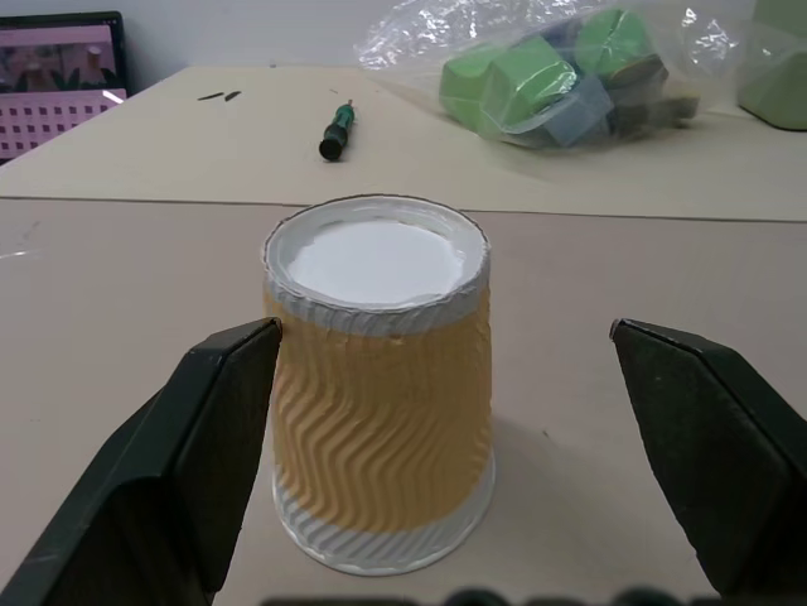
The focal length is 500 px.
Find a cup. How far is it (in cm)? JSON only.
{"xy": [375, 378], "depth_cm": 11.4}
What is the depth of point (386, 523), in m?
0.135
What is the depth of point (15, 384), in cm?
20.2
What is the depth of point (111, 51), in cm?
65.1
